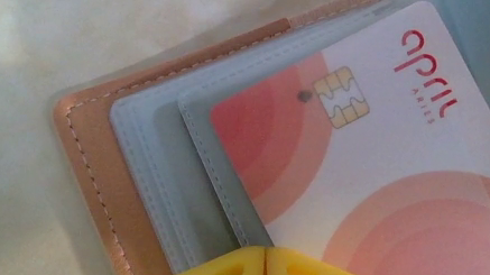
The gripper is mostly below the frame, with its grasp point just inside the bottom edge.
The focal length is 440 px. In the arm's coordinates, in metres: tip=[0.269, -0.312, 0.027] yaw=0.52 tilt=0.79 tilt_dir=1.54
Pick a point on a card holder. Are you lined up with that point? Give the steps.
Card holder: at (95, 162)
Going straight down, the gripper lands at: (238, 261)
Offset right in the image ~ -0.035 m
Offset up in the image ~ 0.022 m
Image right, in the arm's axes = (cos(yaw), sin(yaw)) = (cos(0.52), sin(0.52)) = (0.868, 0.497)
Image up, in the arm's axes = (-sin(yaw), cos(yaw)) = (-0.497, 0.868)
Move = offset right * image right + offset up * image up = -0.035 * (0.868, 0.497) + 0.022 * (-0.497, 0.868) = (-0.041, 0.002) m
Target = tip + move = (0.269, -0.312) + (-0.041, 0.002) = (0.228, -0.310) m
Distance to move = sqrt((-0.041)**2 + 0.002**2) = 0.041 m
Lined up (within 0.02 m)? 0.041 >= 0.02, so no
